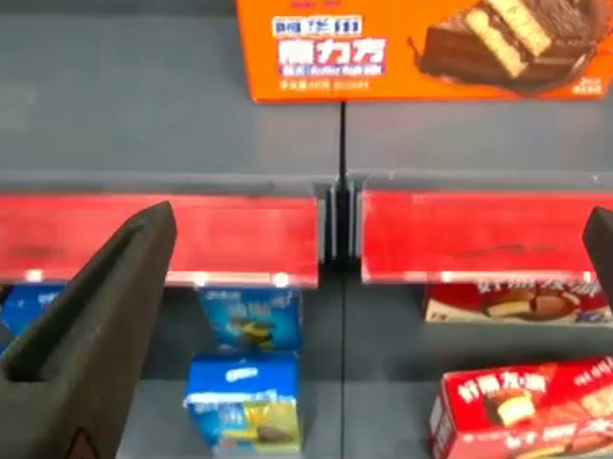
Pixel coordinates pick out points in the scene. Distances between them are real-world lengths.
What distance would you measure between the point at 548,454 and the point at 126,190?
473mm

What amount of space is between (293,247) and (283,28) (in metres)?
0.097

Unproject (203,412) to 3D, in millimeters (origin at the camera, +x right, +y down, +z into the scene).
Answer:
(-92, 166, 487)

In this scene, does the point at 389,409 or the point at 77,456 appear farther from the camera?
the point at 389,409

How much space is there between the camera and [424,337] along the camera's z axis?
62.5 cm

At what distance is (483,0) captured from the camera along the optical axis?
0.223 m

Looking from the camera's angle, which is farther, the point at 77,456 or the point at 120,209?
the point at 120,209

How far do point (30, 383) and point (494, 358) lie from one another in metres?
0.598

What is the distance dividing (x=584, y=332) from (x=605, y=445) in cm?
15.0

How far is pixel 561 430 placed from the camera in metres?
0.464

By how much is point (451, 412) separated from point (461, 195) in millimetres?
311

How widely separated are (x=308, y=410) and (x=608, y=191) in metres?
0.439

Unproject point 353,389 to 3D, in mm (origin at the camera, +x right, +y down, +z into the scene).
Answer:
(54, 180, 594)

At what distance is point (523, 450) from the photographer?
49.0 centimetres

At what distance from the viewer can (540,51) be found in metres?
0.238

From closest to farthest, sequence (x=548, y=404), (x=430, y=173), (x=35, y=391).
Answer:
(x=35, y=391) < (x=430, y=173) < (x=548, y=404)

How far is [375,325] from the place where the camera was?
2.096 ft

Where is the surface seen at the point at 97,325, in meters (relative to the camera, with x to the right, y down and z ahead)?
(-0.033, 0.016, 0.088)

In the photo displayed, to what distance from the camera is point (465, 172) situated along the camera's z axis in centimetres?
22.9

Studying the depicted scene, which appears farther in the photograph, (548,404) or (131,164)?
(548,404)

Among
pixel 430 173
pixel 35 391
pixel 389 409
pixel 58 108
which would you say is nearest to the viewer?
pixel 35 391

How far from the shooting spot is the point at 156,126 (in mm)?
262

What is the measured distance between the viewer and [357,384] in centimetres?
59.8
